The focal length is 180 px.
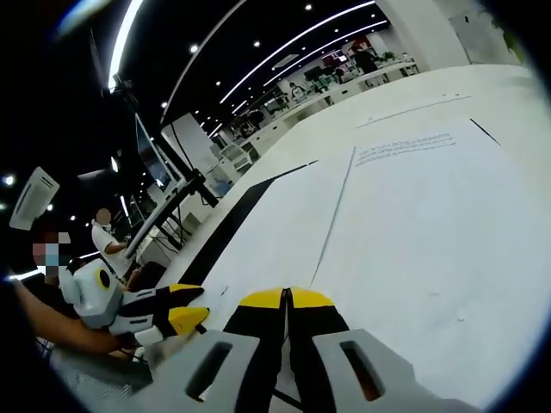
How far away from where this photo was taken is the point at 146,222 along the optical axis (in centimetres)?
36.8

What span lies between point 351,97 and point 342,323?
947 mm

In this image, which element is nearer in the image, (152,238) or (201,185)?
(201,185)

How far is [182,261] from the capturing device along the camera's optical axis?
36.8 centimetres

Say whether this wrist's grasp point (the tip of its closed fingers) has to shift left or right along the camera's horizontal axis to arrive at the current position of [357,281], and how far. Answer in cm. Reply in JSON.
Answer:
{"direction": "right", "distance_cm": 4.2}

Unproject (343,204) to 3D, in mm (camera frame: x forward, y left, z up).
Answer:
(165, -58, 6)

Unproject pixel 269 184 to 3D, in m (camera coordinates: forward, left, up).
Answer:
(0.376, 0.027, 0.055)

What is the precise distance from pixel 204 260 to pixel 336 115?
0.593 meters

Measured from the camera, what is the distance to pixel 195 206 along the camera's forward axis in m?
1.840

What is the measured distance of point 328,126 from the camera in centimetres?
48.9

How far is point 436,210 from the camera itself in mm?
92

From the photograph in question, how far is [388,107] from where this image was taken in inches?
12.93

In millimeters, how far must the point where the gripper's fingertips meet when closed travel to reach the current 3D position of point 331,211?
87

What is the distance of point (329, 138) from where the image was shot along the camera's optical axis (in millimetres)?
381

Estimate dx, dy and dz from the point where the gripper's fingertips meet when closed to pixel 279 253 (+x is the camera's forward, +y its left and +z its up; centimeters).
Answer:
(4.7, 0.7, 2.1)

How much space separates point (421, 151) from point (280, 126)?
2518 mm

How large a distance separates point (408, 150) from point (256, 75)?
6286 millimetres

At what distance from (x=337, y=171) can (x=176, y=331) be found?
0.883 feet

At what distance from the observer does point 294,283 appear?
13.0 centimetres

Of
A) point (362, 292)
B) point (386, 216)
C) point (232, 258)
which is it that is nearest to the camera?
point (362, 292)

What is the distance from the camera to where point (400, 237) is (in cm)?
10.0

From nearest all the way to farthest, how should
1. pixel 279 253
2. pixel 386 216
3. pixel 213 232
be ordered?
pixel 386 216 → pixel 279 253 → pixel 213 232

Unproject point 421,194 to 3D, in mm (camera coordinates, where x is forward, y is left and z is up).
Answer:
(110, -107, 13)

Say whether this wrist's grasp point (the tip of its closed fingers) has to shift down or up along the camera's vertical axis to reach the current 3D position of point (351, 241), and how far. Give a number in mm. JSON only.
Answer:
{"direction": "up", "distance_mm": 39}

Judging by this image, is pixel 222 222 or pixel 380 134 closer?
pixel 380 134

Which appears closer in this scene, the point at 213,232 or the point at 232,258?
the point at 232,258

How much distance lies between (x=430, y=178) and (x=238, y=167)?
3.398 m
